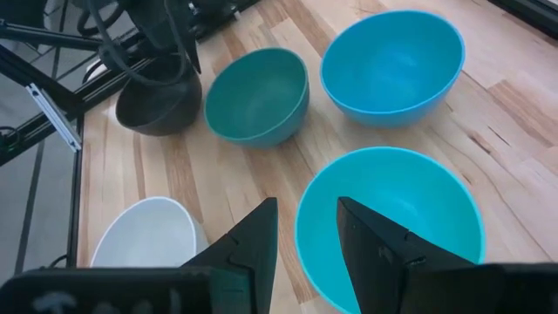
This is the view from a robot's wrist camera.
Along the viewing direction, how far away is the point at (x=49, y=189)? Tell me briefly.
Depth: 55.6 cm.
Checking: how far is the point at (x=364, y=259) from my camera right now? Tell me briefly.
It's about 8.2 cm away.
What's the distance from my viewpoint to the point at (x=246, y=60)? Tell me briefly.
41.2 cm.
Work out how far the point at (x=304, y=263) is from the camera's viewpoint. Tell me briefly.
24.4 cm, roughly.
